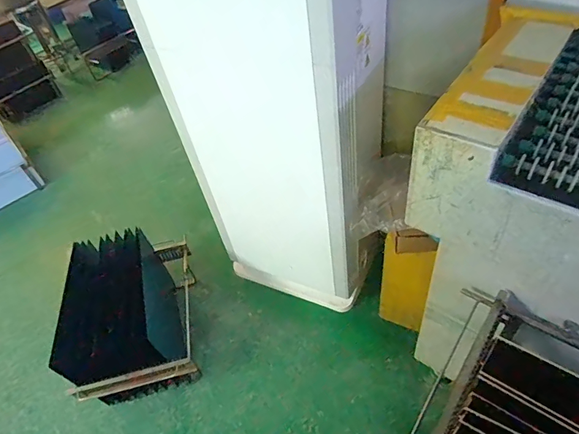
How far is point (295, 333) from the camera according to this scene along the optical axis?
169.8cm

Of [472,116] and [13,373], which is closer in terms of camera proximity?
[472,116]

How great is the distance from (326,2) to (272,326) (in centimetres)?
131.1

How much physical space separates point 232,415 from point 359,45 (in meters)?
1.305

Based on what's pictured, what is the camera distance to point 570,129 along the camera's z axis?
81.8 centimetres

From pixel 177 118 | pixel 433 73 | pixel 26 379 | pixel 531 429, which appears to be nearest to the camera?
pixel 531 429

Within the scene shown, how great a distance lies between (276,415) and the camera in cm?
145.6

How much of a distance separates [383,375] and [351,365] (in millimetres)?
123

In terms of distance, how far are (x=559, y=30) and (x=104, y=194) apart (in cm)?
247.0

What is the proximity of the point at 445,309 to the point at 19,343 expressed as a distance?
6.031 ft

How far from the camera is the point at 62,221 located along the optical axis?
2465 millimetres

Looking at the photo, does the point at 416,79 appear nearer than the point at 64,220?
Yes

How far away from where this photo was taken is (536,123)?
84.2 cm

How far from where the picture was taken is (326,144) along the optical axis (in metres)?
1.116

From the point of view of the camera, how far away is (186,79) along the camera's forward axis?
3.784 feet

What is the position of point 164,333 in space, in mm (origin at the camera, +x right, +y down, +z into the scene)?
(-459, 429, 1482)

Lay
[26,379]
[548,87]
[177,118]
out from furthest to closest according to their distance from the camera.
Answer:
[26,379]
[177,118]
[548,87]

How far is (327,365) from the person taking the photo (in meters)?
1.562

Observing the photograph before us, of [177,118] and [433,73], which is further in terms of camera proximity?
[433,73]

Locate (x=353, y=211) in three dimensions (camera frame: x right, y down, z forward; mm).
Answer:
(204, -18, 1268)

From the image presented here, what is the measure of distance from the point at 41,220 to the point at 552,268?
267.2 cm

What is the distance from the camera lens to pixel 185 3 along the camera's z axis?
0.973 meters

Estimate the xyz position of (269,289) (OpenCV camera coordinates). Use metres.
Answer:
(-0.094, 0.338, 1.872)
